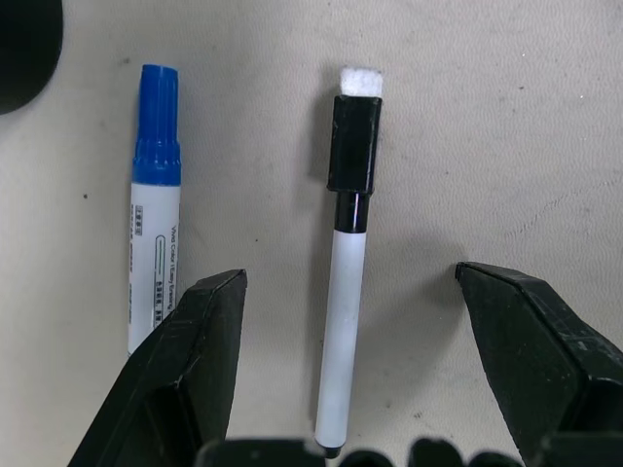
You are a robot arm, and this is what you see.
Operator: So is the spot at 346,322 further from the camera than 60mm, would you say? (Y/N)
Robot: Y
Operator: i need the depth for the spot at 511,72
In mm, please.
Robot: ~96mm
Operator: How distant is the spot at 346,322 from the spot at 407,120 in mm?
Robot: ~57mm
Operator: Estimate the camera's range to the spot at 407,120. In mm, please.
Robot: ~101mm
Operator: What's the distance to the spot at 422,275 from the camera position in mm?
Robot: ~108mm
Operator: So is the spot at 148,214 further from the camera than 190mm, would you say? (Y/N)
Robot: N
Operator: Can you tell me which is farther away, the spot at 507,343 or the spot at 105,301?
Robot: the spot at 105,301
